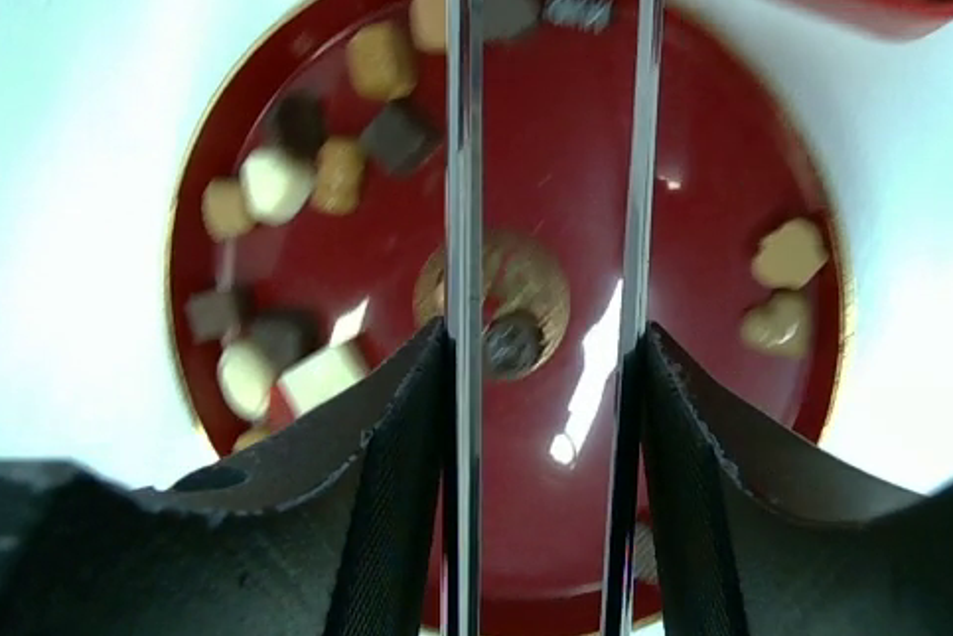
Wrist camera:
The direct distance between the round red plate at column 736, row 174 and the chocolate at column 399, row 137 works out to 14.4 centimeters.
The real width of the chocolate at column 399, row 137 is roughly 2.8 centimeters.
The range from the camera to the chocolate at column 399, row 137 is 33.2 centimeters.
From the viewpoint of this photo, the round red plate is 31.9 centimeters away.
